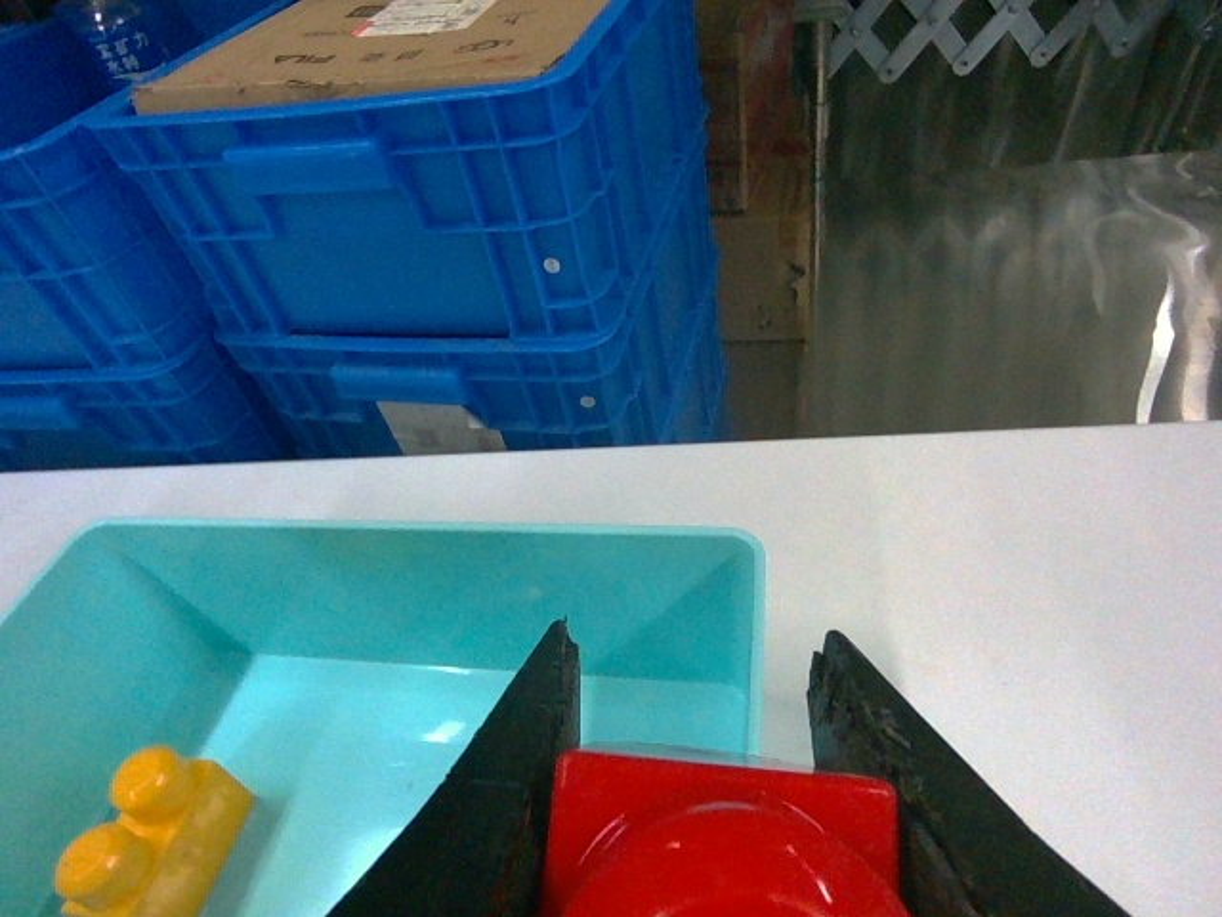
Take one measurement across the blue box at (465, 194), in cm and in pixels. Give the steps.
Real size: about 40.0 cm
Edge pixels: (187, 249), (689, 150)
Size in pixels = sqrt((689 - 187)^2 + (249 - 150)^2) = 512 px
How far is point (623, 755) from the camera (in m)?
0.073
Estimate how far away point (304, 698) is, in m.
0.385
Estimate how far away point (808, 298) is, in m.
0.945
